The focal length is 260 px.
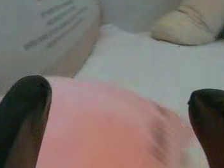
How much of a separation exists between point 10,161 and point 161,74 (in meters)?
0.628

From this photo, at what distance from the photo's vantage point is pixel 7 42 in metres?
0.384

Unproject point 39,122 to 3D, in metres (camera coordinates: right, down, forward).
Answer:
(-0.025, 0.013, 0.088)

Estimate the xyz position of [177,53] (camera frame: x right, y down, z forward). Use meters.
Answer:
(0.206, -0.097, 0.832)

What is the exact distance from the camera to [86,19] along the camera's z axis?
0.820 m

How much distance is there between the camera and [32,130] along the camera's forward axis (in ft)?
0.263

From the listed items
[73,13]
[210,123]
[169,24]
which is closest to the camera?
[210,123]

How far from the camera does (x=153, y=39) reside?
936mm

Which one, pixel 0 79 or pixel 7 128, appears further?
pixel 0 79

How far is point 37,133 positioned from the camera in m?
0.086

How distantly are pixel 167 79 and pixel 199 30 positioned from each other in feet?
1.112

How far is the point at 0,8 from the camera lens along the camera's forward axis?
377 mm

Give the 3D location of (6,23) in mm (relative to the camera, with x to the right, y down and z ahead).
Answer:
(-163, -93, 389)

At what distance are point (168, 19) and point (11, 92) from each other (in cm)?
87.6

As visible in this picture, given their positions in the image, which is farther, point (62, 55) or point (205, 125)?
point (62, 55)

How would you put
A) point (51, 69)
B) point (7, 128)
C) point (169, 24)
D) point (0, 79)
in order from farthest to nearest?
point (169, 24), point (51, 69), point (0, 79), point (7, 128)

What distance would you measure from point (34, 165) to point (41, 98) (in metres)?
0.022

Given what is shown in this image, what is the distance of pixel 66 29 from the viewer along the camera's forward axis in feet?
2.065

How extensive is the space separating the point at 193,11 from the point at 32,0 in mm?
597

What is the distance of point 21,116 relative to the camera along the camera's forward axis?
7.3 centimetres

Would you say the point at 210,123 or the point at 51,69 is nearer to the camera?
the point at 210,123

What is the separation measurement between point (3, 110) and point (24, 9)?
1.354 feet

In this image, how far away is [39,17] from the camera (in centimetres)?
49.4
